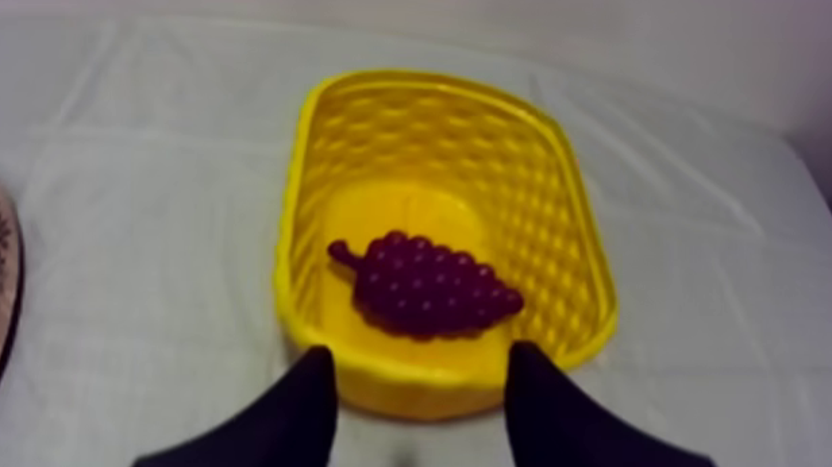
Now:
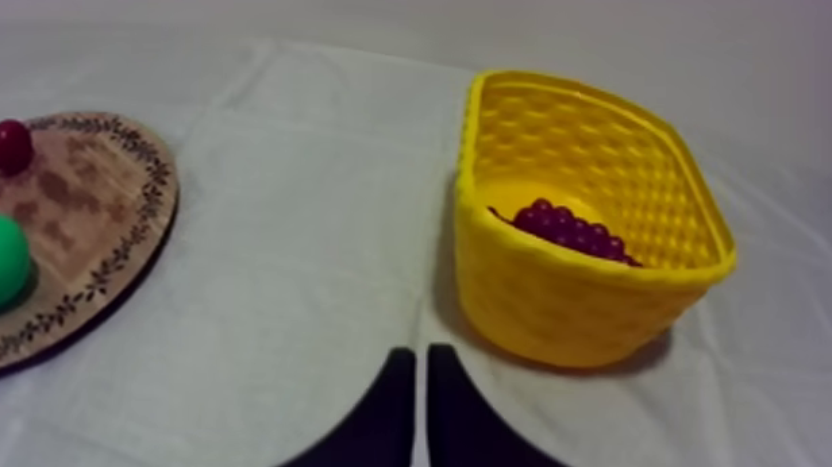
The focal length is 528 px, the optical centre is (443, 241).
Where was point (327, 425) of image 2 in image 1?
out of view
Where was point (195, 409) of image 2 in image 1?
out of view
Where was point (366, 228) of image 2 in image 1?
[212, 271]
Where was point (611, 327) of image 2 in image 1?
[467, 403]
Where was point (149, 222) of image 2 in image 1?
out of view
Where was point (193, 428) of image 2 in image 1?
out of view
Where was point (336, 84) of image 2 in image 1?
[184, 70]
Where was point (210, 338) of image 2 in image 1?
[74, 429]
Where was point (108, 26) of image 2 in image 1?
out of view
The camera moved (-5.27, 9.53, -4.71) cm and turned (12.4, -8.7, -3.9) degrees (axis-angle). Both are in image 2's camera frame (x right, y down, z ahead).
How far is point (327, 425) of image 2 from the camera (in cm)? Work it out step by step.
Match in image 1: out of view, so can't triangulate
Estimated depth ≈ 27.3 cm
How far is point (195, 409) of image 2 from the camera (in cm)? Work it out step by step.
Match in image 1: out of view, so can't triangulate
Estimated depth ≈ 26.2 cm
